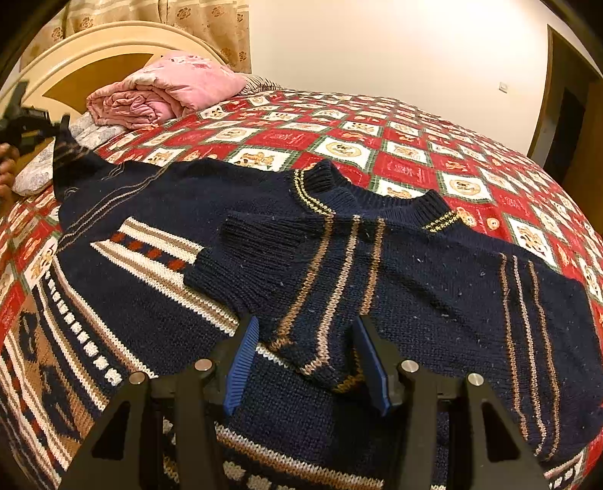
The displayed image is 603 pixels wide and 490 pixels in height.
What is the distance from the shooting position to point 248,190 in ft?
0.710

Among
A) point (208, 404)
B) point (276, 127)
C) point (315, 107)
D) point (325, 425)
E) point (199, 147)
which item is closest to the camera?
point (208, 404)

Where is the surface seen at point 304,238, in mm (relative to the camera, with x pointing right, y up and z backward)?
(2, 5, -167)

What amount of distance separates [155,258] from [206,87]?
2.585ft

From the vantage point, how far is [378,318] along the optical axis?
0.122 meters

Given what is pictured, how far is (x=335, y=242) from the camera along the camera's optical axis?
0.535 feet

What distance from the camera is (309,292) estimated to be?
0.139 m

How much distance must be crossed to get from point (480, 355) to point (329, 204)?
165mm

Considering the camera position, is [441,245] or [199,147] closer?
[441,245]

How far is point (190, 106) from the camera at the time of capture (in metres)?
0.571

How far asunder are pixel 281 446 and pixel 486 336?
138 mm

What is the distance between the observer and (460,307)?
123 millimetres

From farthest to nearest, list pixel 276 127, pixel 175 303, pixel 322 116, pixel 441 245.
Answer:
pixel 322 116
pixel 276 127
pixel 441 245
pixel 175 303

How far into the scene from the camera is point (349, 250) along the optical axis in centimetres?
15.8

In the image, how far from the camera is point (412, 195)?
265mm

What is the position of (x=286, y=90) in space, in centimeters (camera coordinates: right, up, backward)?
(-7.9, 79.4, -101.8)

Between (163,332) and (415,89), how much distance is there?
197.8cm

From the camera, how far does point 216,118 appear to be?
50.9 centimetres

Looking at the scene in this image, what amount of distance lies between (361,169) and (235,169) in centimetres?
16.2

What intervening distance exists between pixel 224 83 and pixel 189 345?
3.248ft

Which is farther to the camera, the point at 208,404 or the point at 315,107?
the point at 315,107

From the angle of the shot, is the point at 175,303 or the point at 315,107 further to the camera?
the point at 315,107

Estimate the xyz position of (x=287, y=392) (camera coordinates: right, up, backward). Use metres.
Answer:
(-0.007, -0.074, -0.101)
